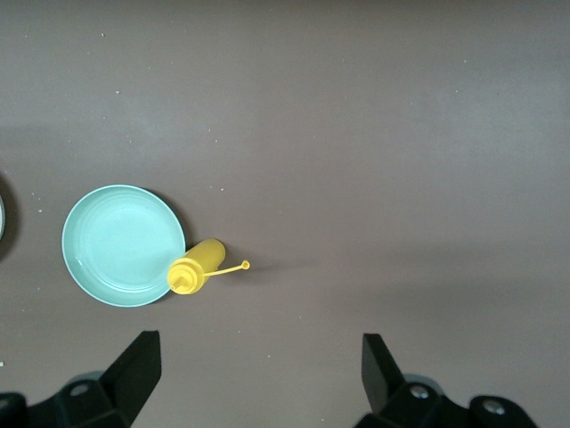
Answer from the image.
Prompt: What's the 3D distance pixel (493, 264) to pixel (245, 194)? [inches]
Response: roughly 16.6 in

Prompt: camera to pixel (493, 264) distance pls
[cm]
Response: roughly 56.3 cm

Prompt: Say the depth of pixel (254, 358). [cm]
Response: roughly 59.0 cm

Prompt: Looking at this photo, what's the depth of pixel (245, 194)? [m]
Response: roughly 0.554 m

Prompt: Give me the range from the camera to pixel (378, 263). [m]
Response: roughly 0.564 m

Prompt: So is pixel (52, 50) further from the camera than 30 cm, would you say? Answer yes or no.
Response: yes

